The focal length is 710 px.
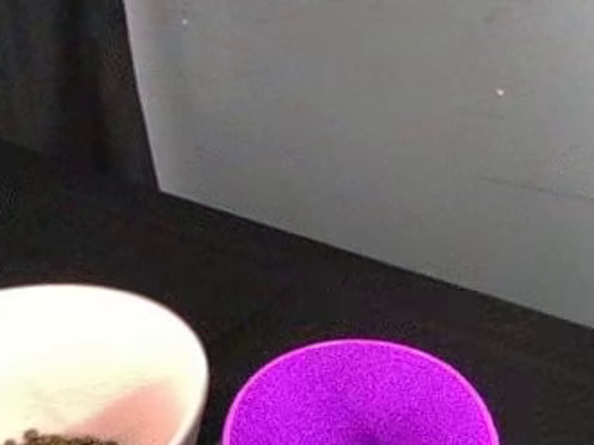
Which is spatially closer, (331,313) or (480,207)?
(331,313)

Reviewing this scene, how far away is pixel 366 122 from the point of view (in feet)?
2.529

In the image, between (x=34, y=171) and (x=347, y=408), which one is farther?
(x=34, y=171)

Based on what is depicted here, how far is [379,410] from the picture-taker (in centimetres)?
16.0

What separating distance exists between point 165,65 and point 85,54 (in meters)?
0.116

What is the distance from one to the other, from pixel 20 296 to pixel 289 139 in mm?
587

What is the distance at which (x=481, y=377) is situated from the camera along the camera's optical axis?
355mm

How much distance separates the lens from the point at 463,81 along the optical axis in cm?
69.0

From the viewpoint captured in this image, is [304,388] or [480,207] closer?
[304,388]

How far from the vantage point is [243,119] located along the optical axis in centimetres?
87.1

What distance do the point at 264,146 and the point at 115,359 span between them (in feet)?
1.986

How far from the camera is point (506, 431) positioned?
12.75 inches

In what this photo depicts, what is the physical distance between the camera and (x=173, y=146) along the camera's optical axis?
96.6cm

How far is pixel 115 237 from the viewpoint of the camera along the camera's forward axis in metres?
0.489

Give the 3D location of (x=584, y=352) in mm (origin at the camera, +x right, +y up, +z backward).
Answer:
(151, -68, -369)

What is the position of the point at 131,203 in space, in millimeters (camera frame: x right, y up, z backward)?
(-124, 14, -534)

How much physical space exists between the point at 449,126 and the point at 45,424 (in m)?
0.530

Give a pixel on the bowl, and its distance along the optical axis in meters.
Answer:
(2, 368), 0.279 meters
